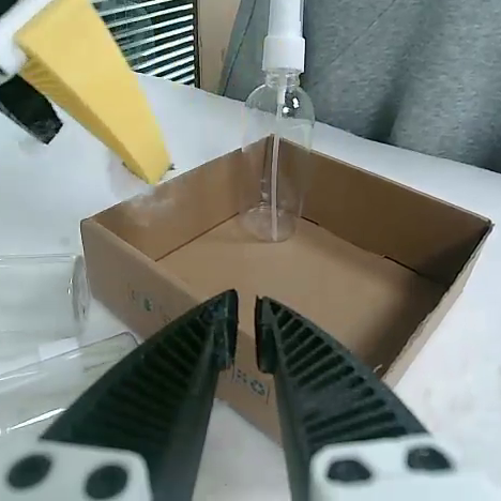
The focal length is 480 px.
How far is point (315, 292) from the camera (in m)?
0.285
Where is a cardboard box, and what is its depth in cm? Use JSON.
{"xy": [380, 255], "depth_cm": 31.0}
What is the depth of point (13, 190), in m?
0.347
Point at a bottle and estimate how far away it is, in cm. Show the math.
Pixel: (277, 109)
Endpoints: (244, 112), (313, 116)
Size in pixels = √((313 − 244)² + (116 − 112)²) = 69 px
Actual size ≈ 4.0 cm
Depth = focal length × actual size ÷ size in pixels = 480 × 4.0 ÷ 69 = 27.8 cm
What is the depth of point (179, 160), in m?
0.404
